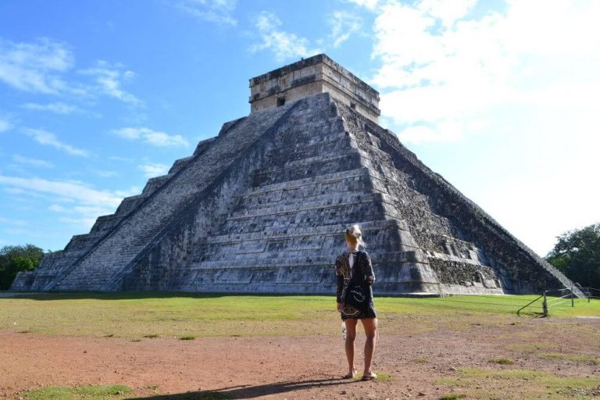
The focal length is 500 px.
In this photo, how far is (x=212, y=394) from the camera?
3.95 metres

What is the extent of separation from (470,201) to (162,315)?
18940mm

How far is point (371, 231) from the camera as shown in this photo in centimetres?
1471

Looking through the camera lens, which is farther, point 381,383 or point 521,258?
point 521,258

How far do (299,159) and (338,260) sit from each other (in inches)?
583

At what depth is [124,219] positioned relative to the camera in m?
21.9

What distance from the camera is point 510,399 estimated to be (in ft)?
12.0

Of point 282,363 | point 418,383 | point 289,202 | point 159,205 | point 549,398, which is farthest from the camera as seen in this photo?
point 159,205

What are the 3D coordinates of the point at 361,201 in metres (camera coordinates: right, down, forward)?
(1.90, 0.06, 15.55)

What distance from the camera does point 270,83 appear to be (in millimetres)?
26344

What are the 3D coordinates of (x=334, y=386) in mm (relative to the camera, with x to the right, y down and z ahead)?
(294, 1573, 4230)

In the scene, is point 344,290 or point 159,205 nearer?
point 344,290

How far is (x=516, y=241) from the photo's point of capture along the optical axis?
19531mm

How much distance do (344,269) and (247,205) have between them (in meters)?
14.6

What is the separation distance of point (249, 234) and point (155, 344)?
1093 cm

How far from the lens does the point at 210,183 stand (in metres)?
19.8

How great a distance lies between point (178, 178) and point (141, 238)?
4749mm

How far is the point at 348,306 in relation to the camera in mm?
4617

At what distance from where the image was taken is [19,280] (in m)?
22.7

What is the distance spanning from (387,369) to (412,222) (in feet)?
38.3

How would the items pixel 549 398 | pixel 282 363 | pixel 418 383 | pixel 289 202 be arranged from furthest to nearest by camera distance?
pixel 289 202 → pixel 282 363 → pixel 418 383 → pixel 549 398

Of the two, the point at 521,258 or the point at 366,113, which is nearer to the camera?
the point at 521,258

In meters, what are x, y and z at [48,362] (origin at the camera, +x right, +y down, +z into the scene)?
(-2.61, 1.68, 5.19)
